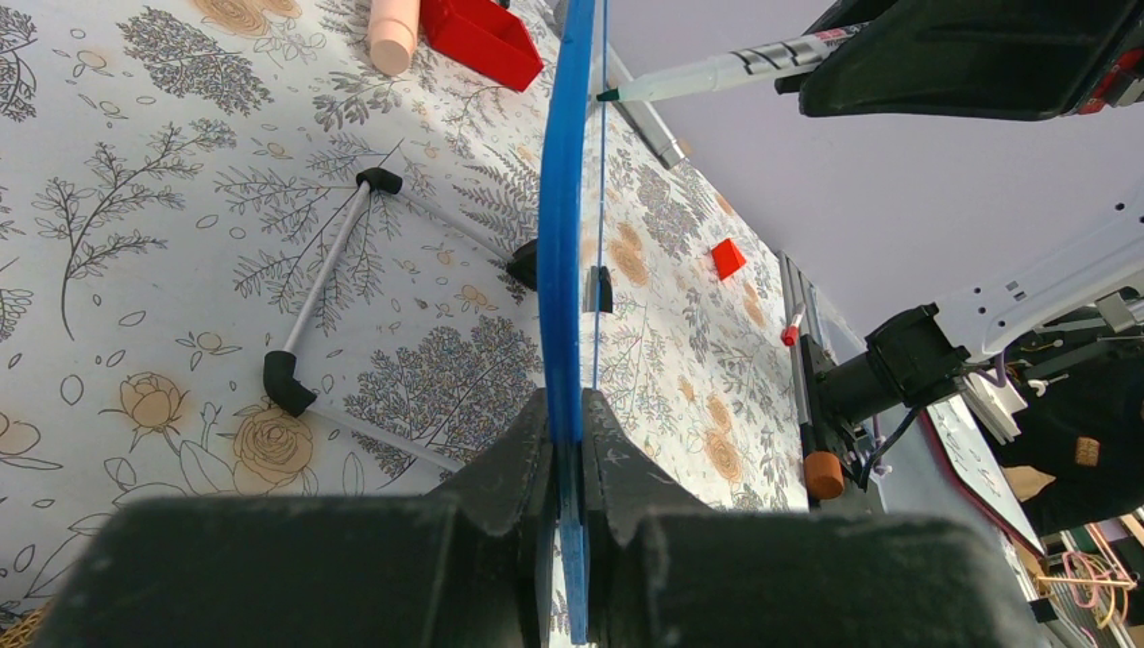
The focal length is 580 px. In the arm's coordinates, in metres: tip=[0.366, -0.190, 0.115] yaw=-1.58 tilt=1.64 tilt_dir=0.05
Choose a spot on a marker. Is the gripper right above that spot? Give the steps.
Marker: at (772, 61)
Spot straight below the gripper: (372, 544)
Offset right in the image ≈ 0.011 m
Offset up in the image ≈ 0.085 m
Image right, in the arm's axes = (cos(yaw), sin(yaw)) = (cos(-1.58), sin(-1.58)) = (-0.009, -1.000)
Image up, in the arm's axes = (-sin(yaw), cos(yaw)) = (1.000, -0.009)
Move = offset right × image right + offset up × image up = 0.011 × (-0.009, -1.000) + 0.085 × (1.000, -0.009) = (0.085, -0.012) m
Goal = tip + move = (0.366, -0.190) + (0.085, -0.012) = (0.451, -0.202) m
Distance to move = √(0.085² + (-0.012)²) = 0.086 m
Lined up (within 0.02 m)? 0.086 ≥ 0.02, so no
